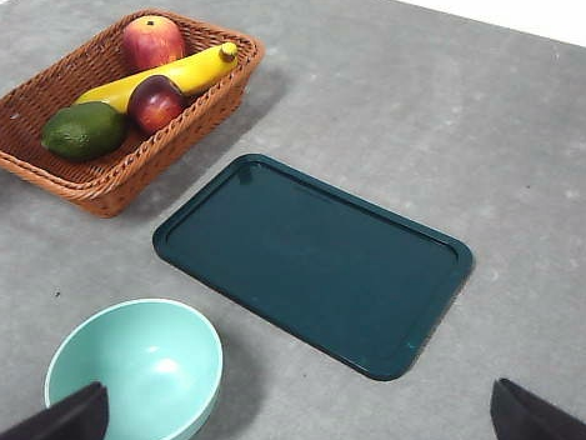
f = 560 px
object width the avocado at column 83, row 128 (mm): 59
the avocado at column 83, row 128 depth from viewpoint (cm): 58
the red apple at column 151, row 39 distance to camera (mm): 656
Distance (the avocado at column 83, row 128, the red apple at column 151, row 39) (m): 0.15
